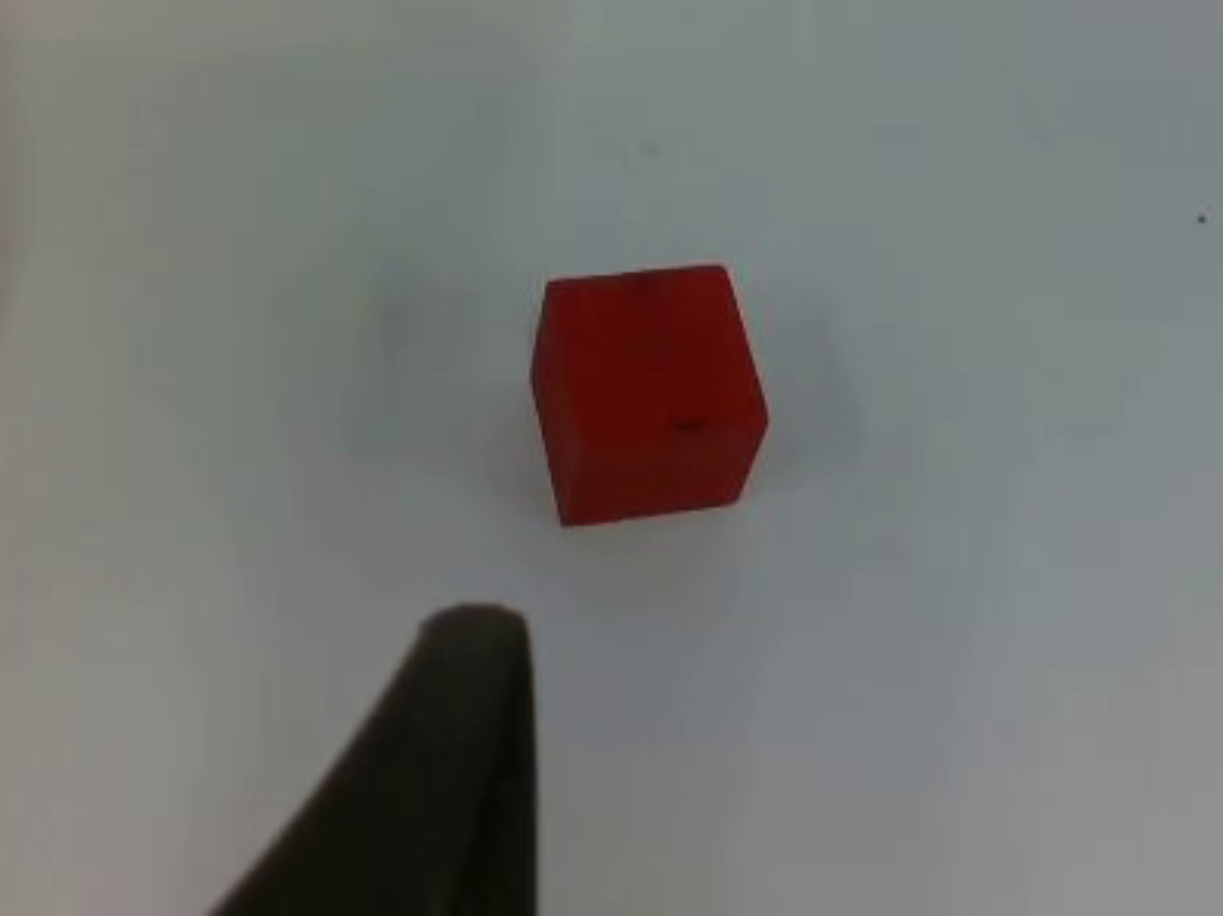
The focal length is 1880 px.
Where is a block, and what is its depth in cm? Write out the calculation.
Pixel: (651, 394)
Endpoints: (632, 274), (667, 516)
Size in the image = sqrt((667 - 632)^2 + (516 - 274)^2) = 245 px
Real size ≈ 6.7 cm
Depth = focal length * real size / size in the image = 1880 * 6.7 / 245 = 51.4 cm
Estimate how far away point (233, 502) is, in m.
0.500
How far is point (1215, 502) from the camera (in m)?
0.538
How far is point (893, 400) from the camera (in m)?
0.546
